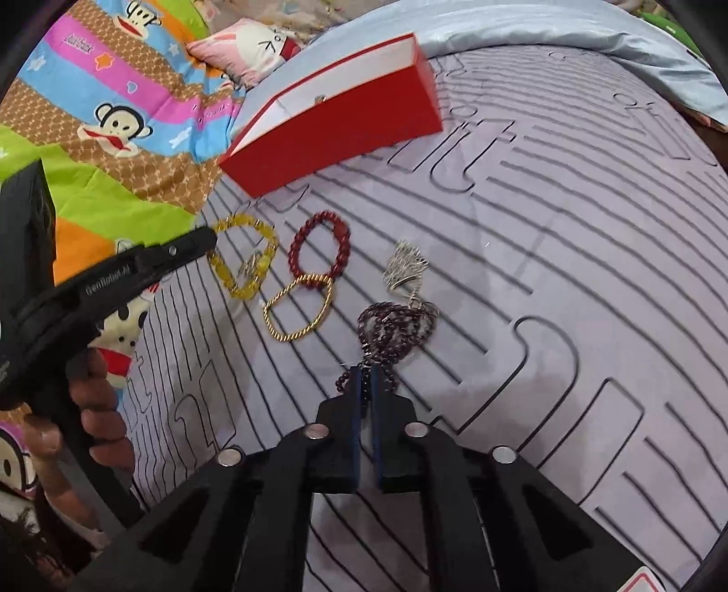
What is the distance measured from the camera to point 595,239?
0.358 ft

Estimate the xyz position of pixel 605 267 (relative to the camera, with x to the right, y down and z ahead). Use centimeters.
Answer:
(12.0, -1.9, 10.2)

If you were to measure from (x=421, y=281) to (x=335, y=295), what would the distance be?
0.183 feet

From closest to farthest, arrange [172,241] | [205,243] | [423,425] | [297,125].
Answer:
[423,425]
[172,241]
[205,243]
[297,125]

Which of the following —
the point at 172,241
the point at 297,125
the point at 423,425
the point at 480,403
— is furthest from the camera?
the point at 297,125

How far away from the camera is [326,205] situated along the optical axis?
224mm

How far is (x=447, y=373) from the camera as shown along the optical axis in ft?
0.411

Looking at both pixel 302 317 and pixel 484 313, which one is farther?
pixel 302 317

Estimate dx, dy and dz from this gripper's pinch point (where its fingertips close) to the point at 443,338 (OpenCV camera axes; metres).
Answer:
(0.037, -0.021, 0.004)

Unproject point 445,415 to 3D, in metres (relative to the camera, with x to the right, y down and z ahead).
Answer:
(0.036, 0.049, 0.117)

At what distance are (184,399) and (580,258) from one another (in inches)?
12.41

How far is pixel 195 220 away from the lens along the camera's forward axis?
1.234ft

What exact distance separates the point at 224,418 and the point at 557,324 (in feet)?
0.718

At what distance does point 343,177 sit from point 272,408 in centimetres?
19.4

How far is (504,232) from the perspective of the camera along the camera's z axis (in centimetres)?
13.9

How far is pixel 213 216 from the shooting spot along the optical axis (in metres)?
0.343

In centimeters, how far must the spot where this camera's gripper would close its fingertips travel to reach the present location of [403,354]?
2.4

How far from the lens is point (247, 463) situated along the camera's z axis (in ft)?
0.214

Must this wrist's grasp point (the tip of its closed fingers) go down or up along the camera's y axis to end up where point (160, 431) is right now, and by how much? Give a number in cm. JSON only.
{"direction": "down", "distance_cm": 9.2}

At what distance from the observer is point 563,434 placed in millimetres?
87

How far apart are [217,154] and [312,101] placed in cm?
26.4

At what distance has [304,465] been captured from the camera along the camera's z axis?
0.064m

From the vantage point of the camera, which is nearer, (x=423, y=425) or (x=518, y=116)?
(x=423, y=425)

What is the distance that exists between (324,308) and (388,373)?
0.059 metres

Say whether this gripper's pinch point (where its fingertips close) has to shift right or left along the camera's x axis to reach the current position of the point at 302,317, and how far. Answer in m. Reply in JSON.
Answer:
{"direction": "left", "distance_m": 0.043}

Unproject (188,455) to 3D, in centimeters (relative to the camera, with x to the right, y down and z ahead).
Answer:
(-15.1, 12.7, 18.1)

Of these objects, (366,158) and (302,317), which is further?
(366,158)
